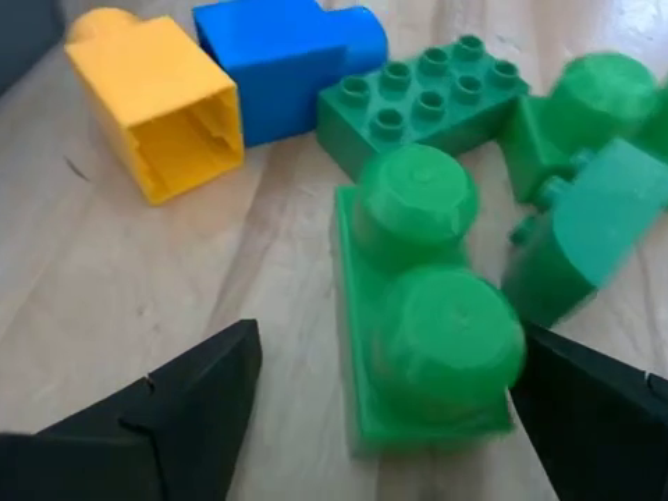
In a top-to-bottom list of what's in the photo, would the yellow brick at x=156, y=98 be placed after the green two-stud brick at x=426, y=298?
(a) no
(b) yes
Answer: a
If someone meant to list the green two-stud brick at x=426, y=298 and the yellow brick at x=156, y=98 from left to right but mistakenly went right to left, which would they name first, the yellow brick at x=156, y=98 or the green two-stud brick at x=426, y=298?
(a) the green two-stud brick
(b) the yellow brick
Answer: a
From the camera's view, to catch the green two-stud brick at x=426, y=298 before it topples sideways into the blue brick at x=290, y=49, put the support on its right or left side?
(a) right
(b) left
Answer: b
Turn the image a quarter turn counterclockwise. Which of the green two-stud brick at x=426, y=298 or the blue brick at x=290, y=49 would then be further left?
(a) the blue brick
(b) the green two-stud brick
Answer: a
If the camera image were flipped horizontally, on which side of the yellow brick at x=156, y=98 would the blue brick at x=290, y=49 appear, left or right?
(a) left
(b) right
Answer: a
